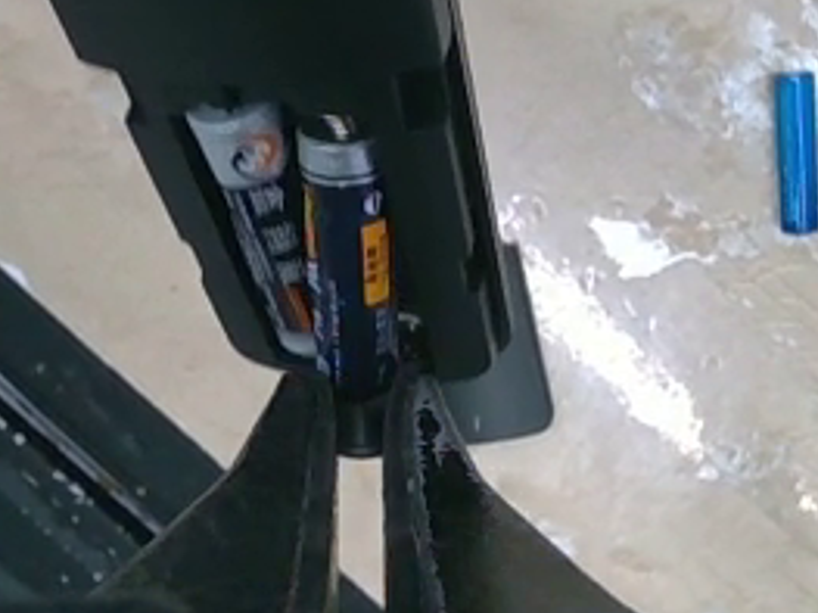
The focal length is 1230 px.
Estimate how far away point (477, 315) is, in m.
0.145
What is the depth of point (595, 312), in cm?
35.2
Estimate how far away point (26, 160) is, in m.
0.383
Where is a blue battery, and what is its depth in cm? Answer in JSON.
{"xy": [797, 122], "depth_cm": 31.9}
